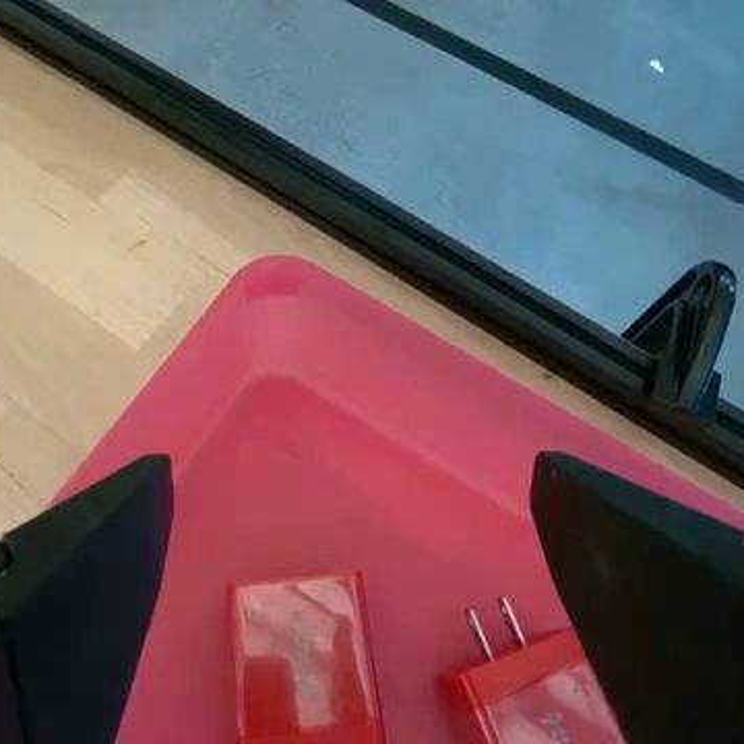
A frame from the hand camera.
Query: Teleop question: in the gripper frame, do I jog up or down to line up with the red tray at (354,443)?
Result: Down
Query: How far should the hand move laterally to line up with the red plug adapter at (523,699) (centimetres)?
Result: Right 6.1 cm
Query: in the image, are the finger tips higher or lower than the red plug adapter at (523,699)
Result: Higher
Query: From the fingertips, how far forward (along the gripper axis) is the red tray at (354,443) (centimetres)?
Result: 14.8 cm
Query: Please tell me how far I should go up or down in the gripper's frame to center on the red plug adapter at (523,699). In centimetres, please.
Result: Down 11.8 cm
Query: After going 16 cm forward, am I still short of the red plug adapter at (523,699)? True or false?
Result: False
